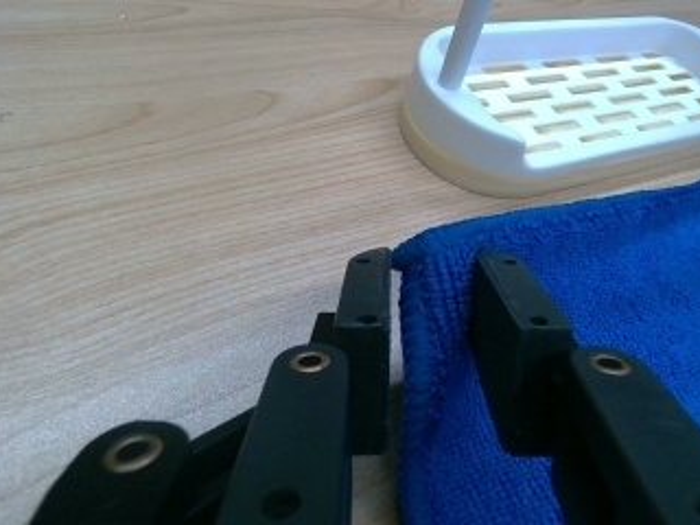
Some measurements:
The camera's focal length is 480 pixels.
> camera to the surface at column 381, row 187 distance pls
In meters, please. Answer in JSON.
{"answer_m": 0.155}
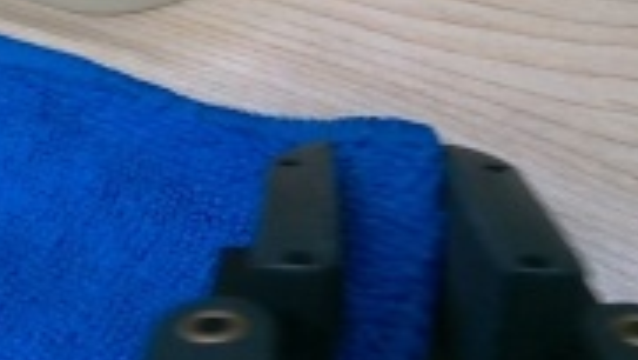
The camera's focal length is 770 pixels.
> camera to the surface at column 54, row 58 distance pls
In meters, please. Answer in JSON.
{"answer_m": 0.127}
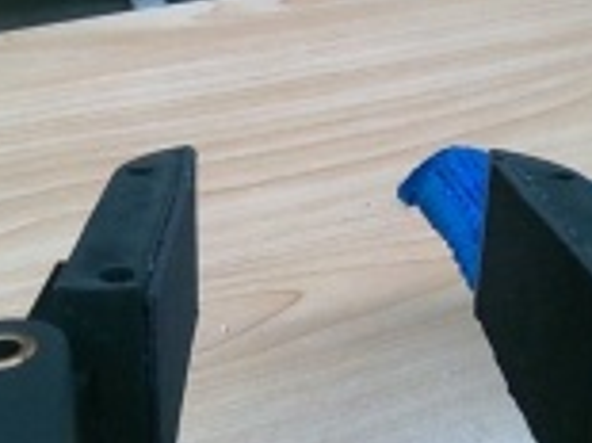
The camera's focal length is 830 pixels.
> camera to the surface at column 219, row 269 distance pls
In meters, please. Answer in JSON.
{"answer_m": 0.241}
